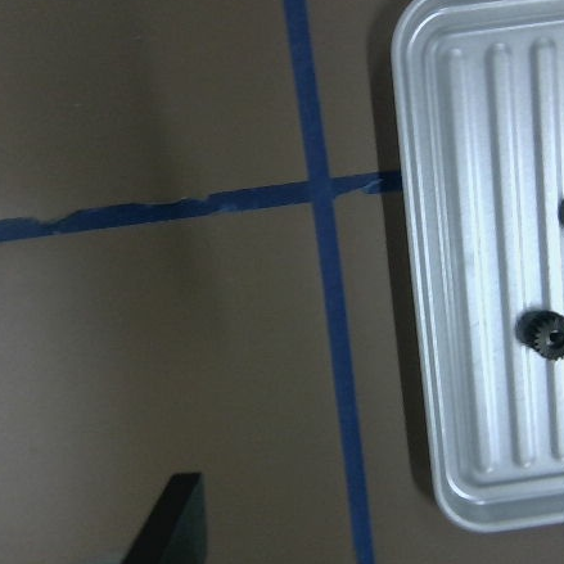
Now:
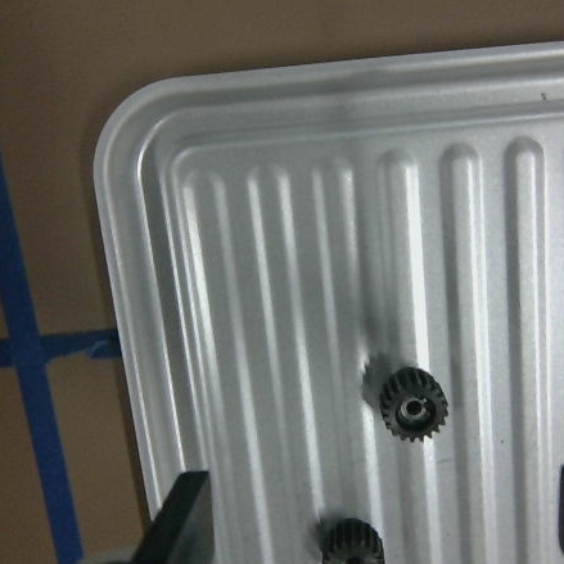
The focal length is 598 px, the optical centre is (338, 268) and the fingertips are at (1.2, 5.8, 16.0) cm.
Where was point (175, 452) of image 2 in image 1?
[439, 256]
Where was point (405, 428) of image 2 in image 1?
out of view
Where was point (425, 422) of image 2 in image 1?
out of view
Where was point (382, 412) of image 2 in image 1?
out of view
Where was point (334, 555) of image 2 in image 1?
[542, 329]
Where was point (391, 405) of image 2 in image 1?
out of view
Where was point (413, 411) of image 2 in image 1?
out of view
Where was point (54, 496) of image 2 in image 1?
[332, 302]
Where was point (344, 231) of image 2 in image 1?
[552, 92]
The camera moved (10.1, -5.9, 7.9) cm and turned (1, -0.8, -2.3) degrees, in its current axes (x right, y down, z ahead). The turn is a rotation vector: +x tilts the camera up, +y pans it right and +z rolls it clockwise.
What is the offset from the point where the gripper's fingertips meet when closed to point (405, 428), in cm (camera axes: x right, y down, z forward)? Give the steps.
Same point in image 1: out of view, so can't triangulate
Depth by eye ≈ 19.4 cm
Right of the camera = (x − centre x) × depth ÷ focal length = (405 − 338) × 19.4 ÷ 598 = 2.2 cm
Down from the camera = (y − centre y) × depth ÷ focal length = (428 − 268) × 19.4 ÷ 598 = 5.2 cm
From the fingertips = (right, down, depth) − fingertips = (2.2, 5.2, 19.4) − (1.2, 5.8, 16.0) = (1.0, -0.6, 3.4) cm
If I closed now, would that point be between the fingertips? no
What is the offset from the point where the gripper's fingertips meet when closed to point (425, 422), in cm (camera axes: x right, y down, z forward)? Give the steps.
Same point in image 1: out of view, so can't triangulate
Depth by eye ≈ 19.5 cm
Right of the camera = (x − centre x) × depth ÷ focal length = (425 − 338) × 19.5 ÷ 598 = 2.8 cm
Down from the camera = (y − centre y) × depth ÷ focal length = (422 − 268) × 19.5 ÷ 598 = 5.0 cm
From the fingertips = (right, down, depth) − fingertips = (2.8, 5.0, 19.5) − (1.2, 5.8, 16.0) = (1.6, -0.8, 3.5) cm
If I closed now, would that point be between the fingertips? no
